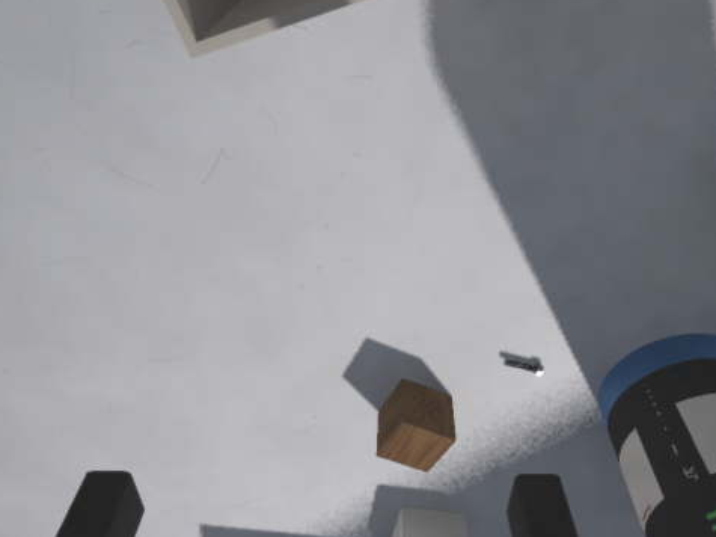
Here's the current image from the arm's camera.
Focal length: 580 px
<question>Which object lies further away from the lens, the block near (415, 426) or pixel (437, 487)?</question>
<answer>pixel (437, 487)</answer>
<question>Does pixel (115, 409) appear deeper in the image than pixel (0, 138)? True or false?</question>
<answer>true</answer>
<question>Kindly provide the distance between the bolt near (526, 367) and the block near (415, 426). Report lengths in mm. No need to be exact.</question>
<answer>55 millimetres</answer>
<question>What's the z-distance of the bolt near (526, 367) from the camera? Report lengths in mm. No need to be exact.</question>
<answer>246 millimetres</answer>
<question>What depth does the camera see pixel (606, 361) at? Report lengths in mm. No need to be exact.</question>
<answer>246 millimetres</answer>
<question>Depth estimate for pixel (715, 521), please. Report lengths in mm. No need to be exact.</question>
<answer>176 millimetres</answer>
